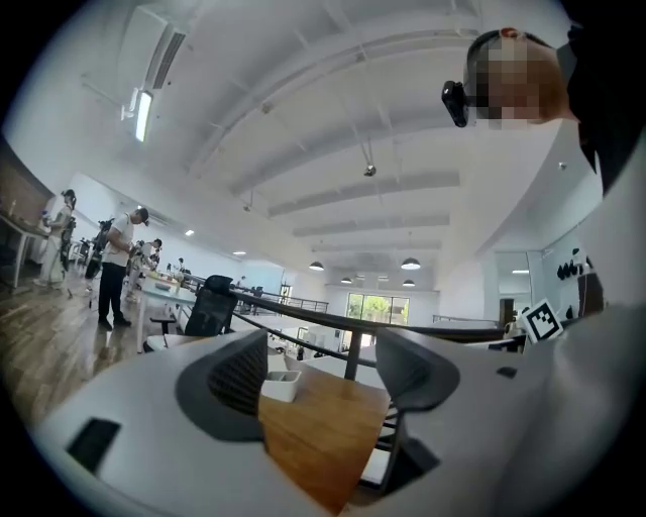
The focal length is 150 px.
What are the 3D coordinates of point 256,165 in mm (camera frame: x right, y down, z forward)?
(-1464, -2036, 2925)

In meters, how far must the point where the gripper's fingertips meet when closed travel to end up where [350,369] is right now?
0.88

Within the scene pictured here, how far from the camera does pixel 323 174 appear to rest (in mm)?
3123

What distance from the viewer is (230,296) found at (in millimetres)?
1247

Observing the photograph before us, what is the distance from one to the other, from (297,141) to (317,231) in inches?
133.71

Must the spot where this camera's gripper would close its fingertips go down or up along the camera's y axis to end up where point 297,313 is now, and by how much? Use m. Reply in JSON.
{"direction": "down", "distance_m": 0.349}

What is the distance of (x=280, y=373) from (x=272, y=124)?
310.9cm

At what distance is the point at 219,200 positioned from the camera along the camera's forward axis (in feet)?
11.92

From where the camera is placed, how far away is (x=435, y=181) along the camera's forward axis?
2595 millimetres

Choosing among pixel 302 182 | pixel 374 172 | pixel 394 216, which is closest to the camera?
pixel 374 172

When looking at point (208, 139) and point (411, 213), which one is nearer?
point (208, 139)

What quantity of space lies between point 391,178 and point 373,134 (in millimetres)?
1218

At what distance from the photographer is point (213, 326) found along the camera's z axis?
1.08 metres

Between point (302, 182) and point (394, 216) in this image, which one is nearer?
point (302, 182)

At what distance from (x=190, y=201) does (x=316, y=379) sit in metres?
4.50

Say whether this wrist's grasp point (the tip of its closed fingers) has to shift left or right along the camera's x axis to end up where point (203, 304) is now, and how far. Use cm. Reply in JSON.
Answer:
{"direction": "left", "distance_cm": 114.5}

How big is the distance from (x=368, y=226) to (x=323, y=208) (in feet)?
5.03

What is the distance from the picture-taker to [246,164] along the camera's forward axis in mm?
2880

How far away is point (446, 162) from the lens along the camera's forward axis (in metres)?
2.15

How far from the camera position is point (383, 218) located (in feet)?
14.09

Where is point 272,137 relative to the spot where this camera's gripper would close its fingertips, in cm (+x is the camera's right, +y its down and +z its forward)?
(-92.3, -219.8, 214.4)

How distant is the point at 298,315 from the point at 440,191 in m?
3.84

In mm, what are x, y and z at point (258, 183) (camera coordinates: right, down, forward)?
(-1523, -1751, 3265)

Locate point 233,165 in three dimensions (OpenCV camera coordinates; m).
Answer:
(-2.033, -2.091, 2.869)

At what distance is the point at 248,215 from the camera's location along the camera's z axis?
4469 millimetres

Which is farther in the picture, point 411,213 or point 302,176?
point 411,213

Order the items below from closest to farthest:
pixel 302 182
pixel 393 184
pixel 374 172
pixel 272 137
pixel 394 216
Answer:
pixel 374 172, pixel 272 137, pixel 393 184, pixel 302 182, pixel 394 216
